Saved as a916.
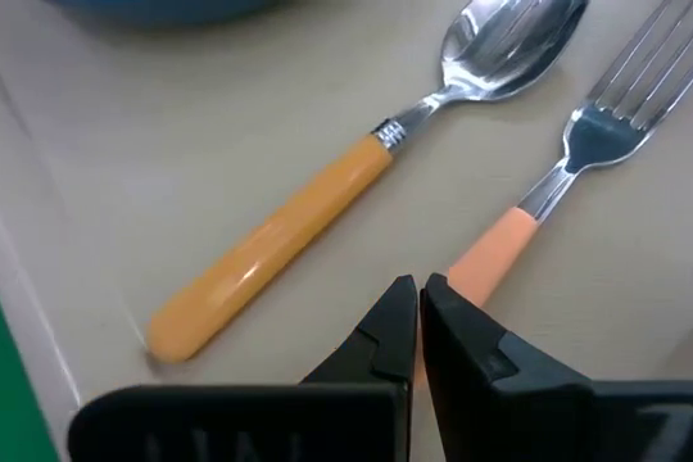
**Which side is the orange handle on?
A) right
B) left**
B

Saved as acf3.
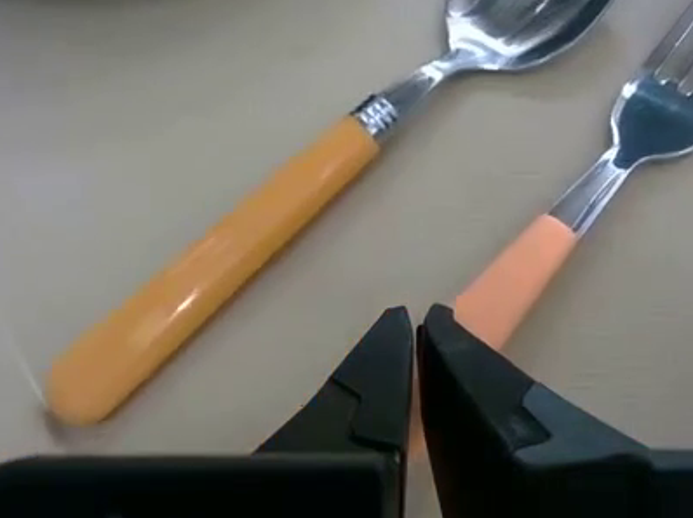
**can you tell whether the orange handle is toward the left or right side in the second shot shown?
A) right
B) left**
B

